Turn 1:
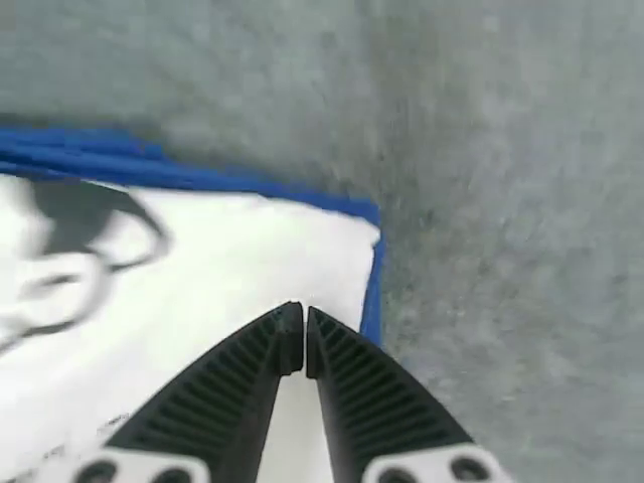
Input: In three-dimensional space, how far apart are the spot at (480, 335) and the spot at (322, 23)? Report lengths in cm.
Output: ~16.3 cm.
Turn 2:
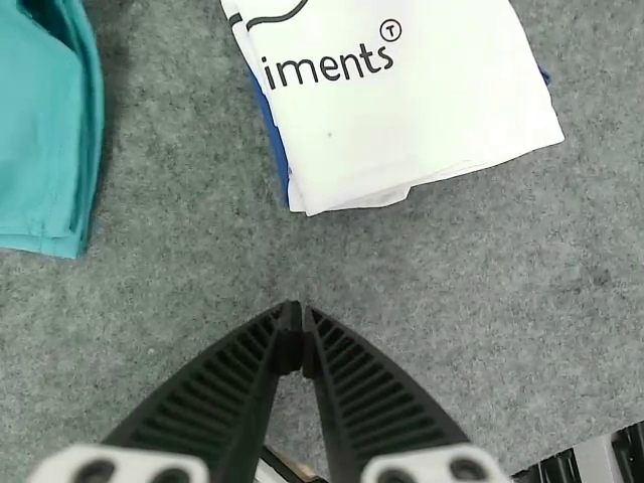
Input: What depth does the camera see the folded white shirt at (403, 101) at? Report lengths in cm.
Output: ~24.3 cm.
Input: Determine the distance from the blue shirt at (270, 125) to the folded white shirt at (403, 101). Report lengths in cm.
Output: ~7.3 cm.
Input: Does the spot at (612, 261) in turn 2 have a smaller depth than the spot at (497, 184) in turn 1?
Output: No.
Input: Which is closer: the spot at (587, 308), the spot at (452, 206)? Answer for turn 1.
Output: The spot at (452, 206).
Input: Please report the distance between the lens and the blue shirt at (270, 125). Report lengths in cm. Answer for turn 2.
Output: ~25.1 cm.
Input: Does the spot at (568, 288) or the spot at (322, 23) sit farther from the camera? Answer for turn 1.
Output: The spot at (568, 288).
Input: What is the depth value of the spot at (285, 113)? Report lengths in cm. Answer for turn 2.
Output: ~22.6 cm.
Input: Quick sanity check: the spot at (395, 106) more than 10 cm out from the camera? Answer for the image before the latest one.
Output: Yes.
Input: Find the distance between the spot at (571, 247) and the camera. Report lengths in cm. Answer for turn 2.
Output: ~29.7 cm.
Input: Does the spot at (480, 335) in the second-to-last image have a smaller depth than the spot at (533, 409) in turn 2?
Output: Yes.
